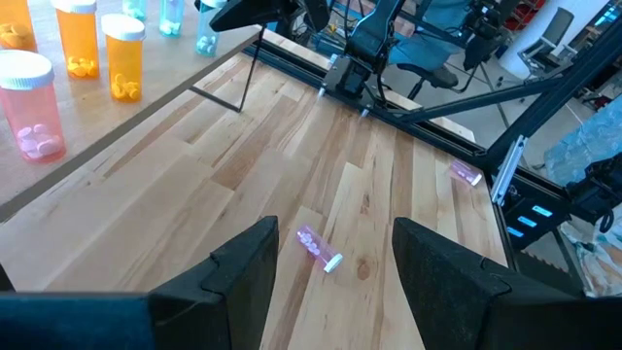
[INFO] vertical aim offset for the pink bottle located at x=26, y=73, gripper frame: up by 5.1 centimetres
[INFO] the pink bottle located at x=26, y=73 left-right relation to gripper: left
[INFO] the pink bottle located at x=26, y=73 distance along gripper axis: 7.2 centimetres
